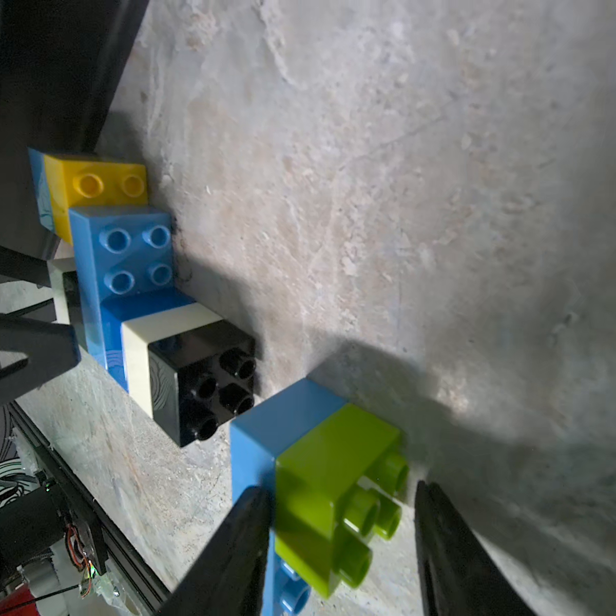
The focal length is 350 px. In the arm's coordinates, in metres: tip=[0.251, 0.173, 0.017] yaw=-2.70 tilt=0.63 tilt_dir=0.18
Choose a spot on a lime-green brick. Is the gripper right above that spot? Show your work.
Lime-green brick: pixel (328, 480)
Going straight down, the gripper lands at: (338, 501)
Gap right in the image ≈ 0.002 m
Gap up in the image ≈ 0.014 m
Image right, in the arm's axes = (cos(yaw), sin(yaw)) = (cos(-2.70), sin(-2.70)) = (-0.904, -0.427)
Image up, in the arm's axes = (-sin(yaw), cos(yaw)) = (0.427, -0.904)
Move = gap right · image right + gap up · image up = 0.002 · (-0.904, -0.427) + 0.014 · (0.427, -0.904) = (0.004, -0.014) m
Goal = tip + move = (0.251, 0.173) + (0.004, -0.014) = (0.255, 0.159) m
Length of the move = √(0.004² + (-0.014)²) = 0.015 m
Lined up (within 0.02 m)? 0.015 < 0.02, so yes
